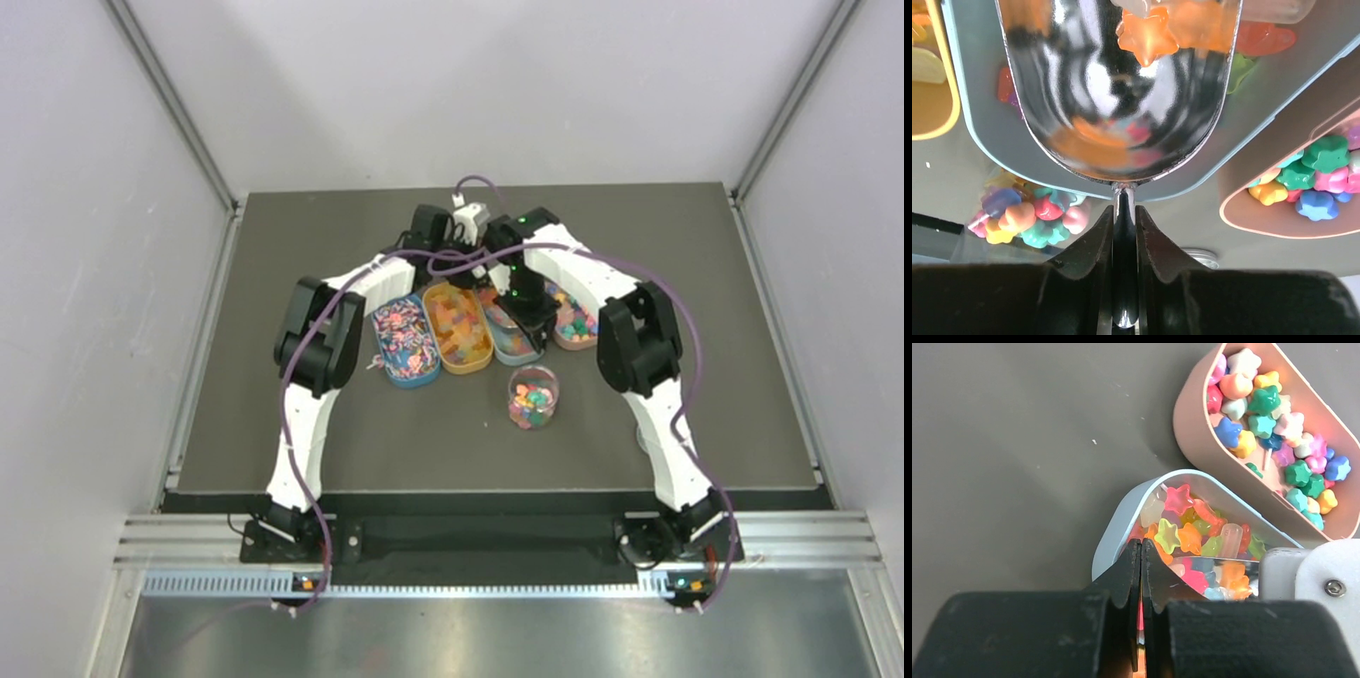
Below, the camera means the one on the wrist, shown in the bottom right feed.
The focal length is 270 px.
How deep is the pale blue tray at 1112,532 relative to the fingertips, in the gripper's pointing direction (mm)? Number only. 13
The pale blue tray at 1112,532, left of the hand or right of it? left
